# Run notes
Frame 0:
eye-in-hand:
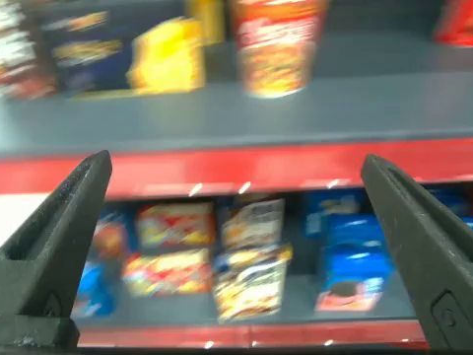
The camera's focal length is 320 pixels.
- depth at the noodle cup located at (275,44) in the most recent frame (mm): 335
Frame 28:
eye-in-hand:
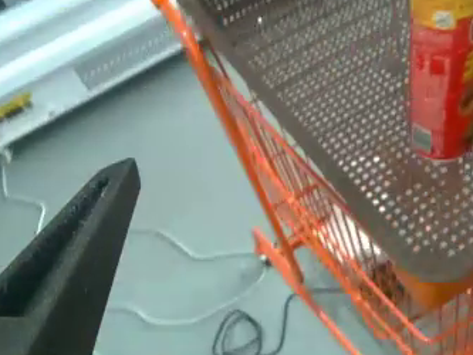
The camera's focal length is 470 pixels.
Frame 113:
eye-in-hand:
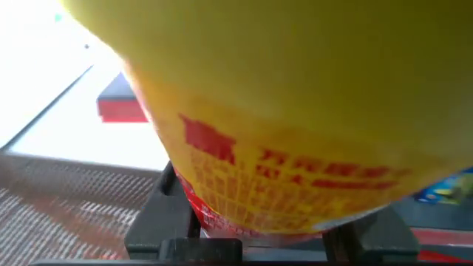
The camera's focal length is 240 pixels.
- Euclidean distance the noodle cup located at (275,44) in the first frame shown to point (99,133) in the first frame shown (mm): 201
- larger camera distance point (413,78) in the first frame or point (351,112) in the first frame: point (413,78) in the first frame
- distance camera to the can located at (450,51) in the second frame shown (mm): 357
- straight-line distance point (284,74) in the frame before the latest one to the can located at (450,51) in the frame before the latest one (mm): 292
